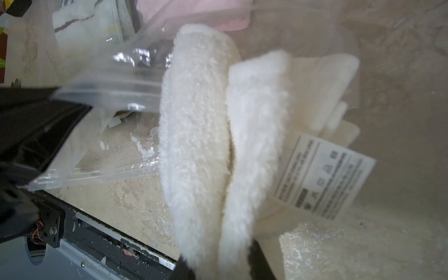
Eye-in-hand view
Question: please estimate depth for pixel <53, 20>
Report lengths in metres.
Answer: 0.287 metres

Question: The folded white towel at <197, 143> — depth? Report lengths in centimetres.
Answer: 6.7 centimetres

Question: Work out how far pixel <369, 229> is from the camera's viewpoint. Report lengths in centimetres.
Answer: 15.7 centimetres

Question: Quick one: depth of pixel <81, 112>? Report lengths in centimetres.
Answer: 13.7 centimetres

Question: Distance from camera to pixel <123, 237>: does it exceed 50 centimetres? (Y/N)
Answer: N

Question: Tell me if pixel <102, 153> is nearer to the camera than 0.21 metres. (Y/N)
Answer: N

